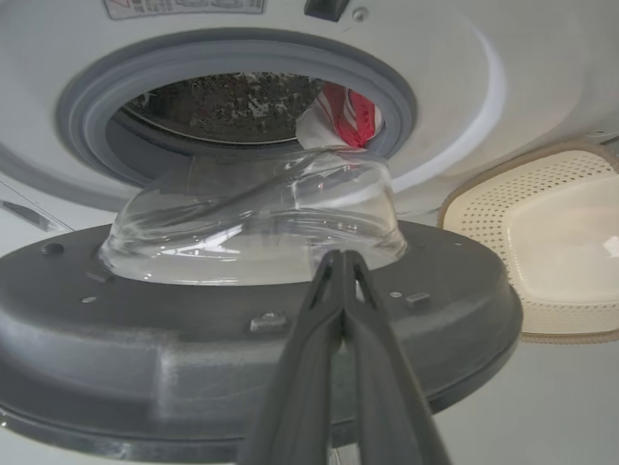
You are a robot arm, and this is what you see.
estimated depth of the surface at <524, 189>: 426 mm
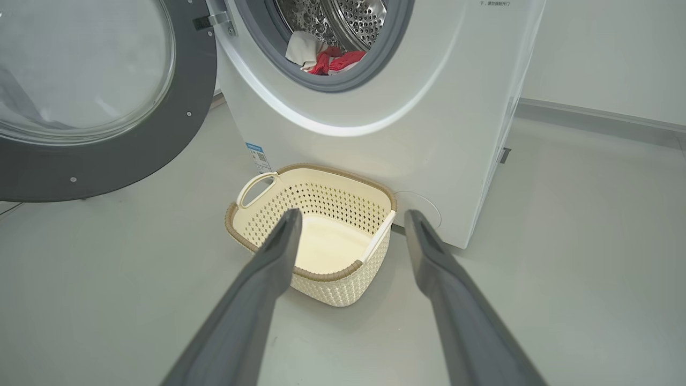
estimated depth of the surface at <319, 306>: 498 mm
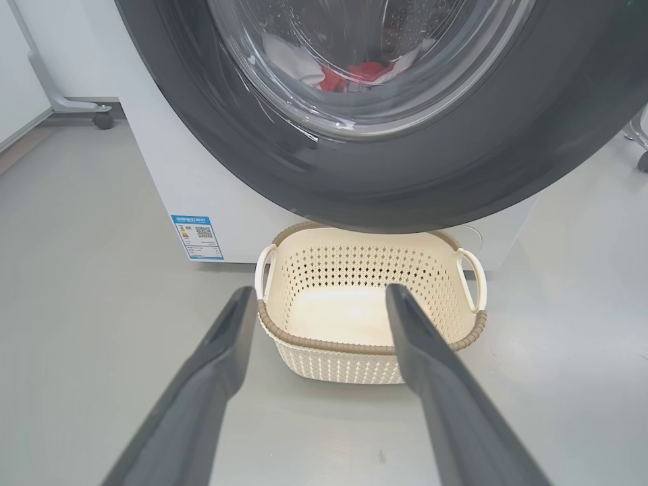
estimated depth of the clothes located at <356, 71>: 421 mm
